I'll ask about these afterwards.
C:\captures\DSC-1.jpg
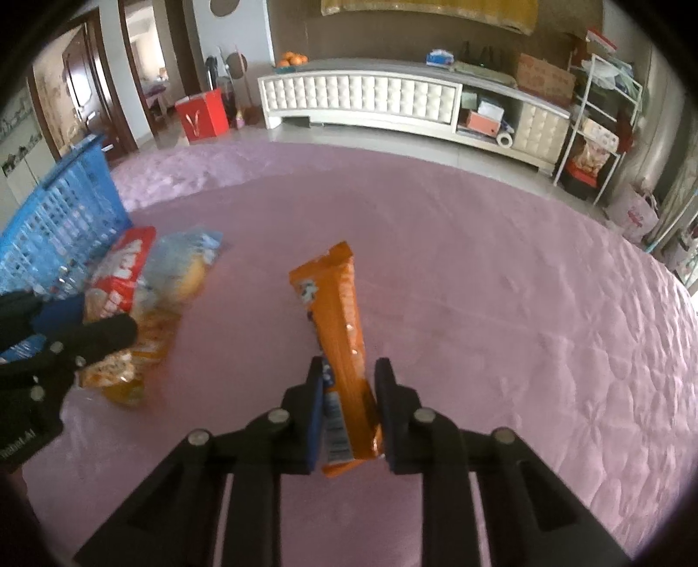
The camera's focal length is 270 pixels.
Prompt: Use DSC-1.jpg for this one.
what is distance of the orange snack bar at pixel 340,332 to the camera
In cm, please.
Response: 11

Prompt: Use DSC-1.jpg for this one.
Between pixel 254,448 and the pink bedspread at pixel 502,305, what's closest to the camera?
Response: pixel 254,448

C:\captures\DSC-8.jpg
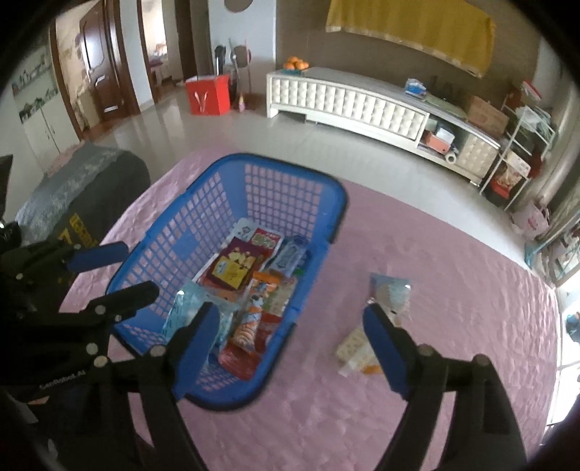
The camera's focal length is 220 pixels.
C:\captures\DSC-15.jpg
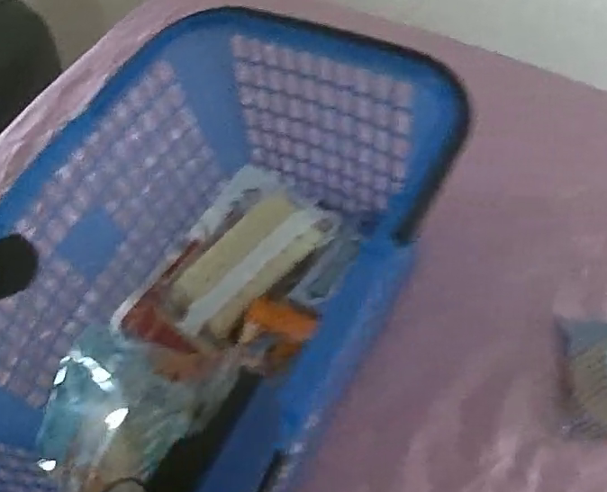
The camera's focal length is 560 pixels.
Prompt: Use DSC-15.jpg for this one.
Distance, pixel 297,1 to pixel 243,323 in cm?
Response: 34

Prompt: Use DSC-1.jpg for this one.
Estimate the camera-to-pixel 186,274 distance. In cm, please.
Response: 16

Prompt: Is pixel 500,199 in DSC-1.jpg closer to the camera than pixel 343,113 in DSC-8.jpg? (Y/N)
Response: Y.

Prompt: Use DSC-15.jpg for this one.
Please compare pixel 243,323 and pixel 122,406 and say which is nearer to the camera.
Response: pixel 122,406

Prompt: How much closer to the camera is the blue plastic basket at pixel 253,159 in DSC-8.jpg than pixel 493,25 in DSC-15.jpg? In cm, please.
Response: 84

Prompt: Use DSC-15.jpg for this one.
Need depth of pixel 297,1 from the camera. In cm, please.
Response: 49

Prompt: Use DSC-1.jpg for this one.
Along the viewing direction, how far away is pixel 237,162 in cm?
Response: 29

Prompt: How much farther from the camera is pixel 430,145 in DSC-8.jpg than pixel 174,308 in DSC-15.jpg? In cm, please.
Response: 89

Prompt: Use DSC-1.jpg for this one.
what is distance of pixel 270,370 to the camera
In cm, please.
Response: 14

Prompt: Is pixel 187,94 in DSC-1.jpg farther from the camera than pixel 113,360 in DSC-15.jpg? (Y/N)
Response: Y.

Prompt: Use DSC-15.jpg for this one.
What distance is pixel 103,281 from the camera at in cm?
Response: 31

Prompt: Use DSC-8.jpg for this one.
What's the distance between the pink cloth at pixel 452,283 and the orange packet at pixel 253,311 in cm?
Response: 34

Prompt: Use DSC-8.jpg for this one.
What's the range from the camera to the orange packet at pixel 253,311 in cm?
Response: 25

